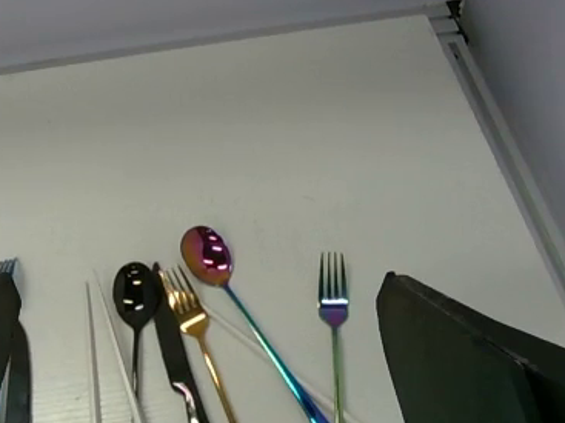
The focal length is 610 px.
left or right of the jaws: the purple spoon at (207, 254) right
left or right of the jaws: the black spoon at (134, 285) left
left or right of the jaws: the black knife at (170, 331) left
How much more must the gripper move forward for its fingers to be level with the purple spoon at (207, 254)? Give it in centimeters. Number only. 22.1
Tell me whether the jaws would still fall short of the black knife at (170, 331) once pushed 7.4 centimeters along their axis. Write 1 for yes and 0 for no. 1
